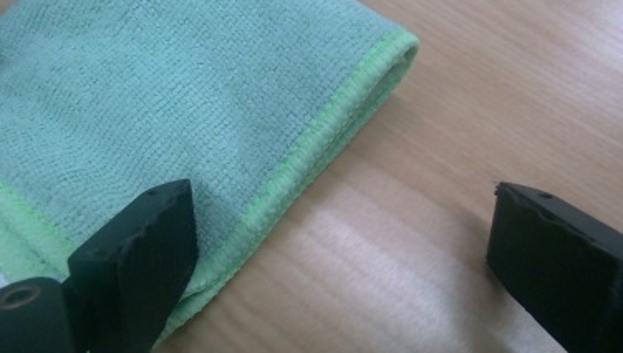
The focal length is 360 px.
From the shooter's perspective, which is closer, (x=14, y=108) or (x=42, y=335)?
(x=42, y=335)

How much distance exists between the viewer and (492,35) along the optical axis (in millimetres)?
138

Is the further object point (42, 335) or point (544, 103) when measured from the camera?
point (544, 103)

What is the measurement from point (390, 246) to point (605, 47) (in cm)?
11.5

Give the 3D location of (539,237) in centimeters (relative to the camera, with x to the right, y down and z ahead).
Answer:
(4.7, 1.3, 7.3)

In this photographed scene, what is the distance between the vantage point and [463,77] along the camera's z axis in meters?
0.130

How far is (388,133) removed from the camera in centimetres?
12.1

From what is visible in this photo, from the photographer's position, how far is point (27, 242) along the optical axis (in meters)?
0.090

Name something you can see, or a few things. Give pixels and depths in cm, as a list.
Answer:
- cloth (168,88): 9.6 cm

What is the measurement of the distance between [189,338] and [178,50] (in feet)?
0.256

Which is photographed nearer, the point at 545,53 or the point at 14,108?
the point at 14,108

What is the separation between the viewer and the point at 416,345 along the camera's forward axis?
9.3cm

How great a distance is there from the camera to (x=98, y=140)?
95 mm

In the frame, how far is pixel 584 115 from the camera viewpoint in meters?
0.122

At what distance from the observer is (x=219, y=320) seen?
0.318 feet

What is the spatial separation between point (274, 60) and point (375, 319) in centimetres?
7.3

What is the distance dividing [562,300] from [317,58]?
0.075 meters

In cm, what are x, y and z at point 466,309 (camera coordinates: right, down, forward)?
(4.2, 3.6, 9.6)
